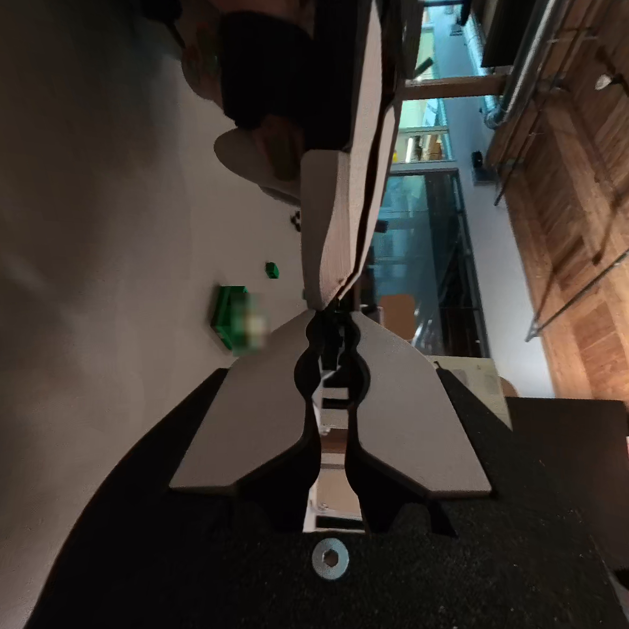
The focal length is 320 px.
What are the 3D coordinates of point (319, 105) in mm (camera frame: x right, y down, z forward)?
(3, -59, 96)

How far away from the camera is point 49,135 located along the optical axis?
107mm

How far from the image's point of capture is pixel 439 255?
488.5 centimetres

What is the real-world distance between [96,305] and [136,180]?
0.191 ft

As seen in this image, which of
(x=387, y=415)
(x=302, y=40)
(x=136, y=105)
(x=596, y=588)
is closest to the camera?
(x=596, y=588)

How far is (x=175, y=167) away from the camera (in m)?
0.174

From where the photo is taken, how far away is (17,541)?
89 mm

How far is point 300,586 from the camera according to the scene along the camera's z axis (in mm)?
43

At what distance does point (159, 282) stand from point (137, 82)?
0.083 m

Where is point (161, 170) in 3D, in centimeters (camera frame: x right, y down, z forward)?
(-7.0, -6.6, 16.1)

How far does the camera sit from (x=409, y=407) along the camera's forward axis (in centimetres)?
7.8

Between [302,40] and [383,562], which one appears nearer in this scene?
[383,562]

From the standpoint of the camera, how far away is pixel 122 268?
13.4 centimetres

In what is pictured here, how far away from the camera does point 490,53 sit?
14.103 ft

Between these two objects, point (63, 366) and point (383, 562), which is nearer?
point (383, 562)

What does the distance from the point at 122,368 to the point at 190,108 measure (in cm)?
14.7

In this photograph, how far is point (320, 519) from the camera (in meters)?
1.504

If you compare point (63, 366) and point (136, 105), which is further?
point (136, 105)

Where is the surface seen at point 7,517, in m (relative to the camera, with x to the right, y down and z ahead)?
(-0.082, 0.055, 0.087)

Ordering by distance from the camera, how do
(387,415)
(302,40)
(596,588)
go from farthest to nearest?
(302,40) → (387,415) → (596,588)

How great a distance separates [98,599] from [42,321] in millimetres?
83

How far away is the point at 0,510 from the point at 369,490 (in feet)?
0.320

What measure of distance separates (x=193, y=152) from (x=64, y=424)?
15.3 centimetres
